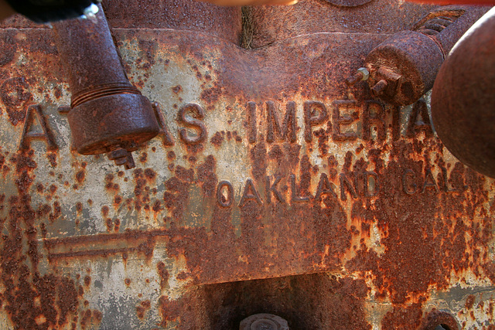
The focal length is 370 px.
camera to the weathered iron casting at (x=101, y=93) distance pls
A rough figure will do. 0.39 m
